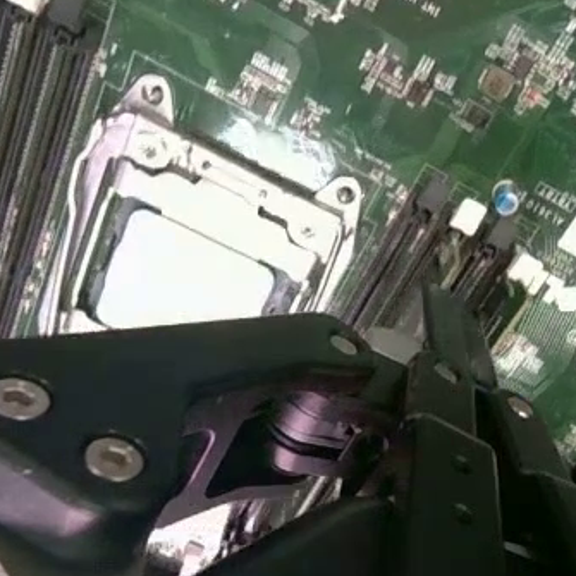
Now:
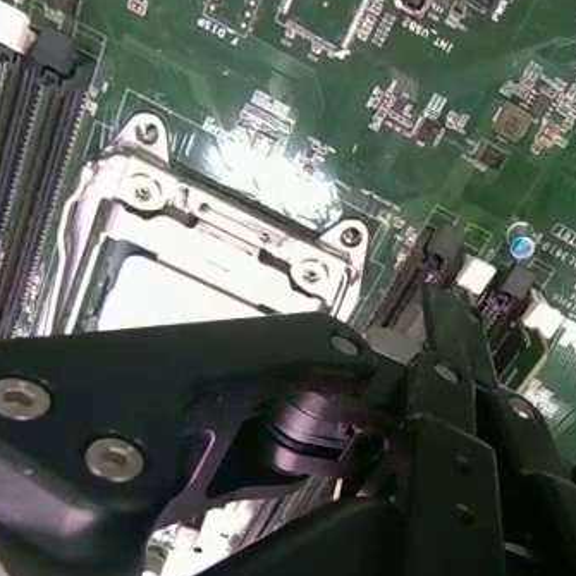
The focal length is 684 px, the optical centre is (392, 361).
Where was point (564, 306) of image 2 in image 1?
[548, 263]
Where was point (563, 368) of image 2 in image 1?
[547, 324]
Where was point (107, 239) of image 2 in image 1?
[115, 196]
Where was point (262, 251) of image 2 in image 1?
[260, 208]
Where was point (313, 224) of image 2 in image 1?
[309, 182]
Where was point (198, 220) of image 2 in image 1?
[201, 178]
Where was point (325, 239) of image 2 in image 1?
[320, 197]
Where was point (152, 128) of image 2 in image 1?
[157, 88]
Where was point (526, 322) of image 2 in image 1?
[510, 274]
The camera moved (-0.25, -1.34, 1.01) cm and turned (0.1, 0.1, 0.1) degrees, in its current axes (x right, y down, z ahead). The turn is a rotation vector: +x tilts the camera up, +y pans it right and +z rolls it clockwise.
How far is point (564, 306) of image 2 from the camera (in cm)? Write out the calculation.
In image 1: (548, 263)
Lens distortion: small
With the camera's turn undone = (548, 263) rotated by (-0.1, -0.1, -0.1) degrees = (547, 264)
Shift in y = 264 - 306 = -42 px
Pixels from centre = 264 - 361 = -97 px
Depth = (focal length * move down - pixels from centre * move ahead) / shift = (684 * (-1.34) - (-97) * 1.01) / (-42) = (-916.56 - (-97.97)) / (-42) = -818.59 / (-42) = 19.5 cm
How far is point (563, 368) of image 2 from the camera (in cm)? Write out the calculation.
In image 1: (547, 324)
Lens distortion: small
With the camera's turn undone = (547, 324) rotated by (-0.1, -0.1, -0.1) degrees = (546, 325)
Shift in y = 325 - 368 = -43 px
Pixels from centre = 325 - 361 = -36 px
Depth = (focal length * move down - pixels from centre * move ahead) / shift = (684 * (-1.34) - (-36) * 1.01) / (-43) = (-916.56 - (-36.36)) / (-43) = -880.2 / (-43) = 20.5 cm
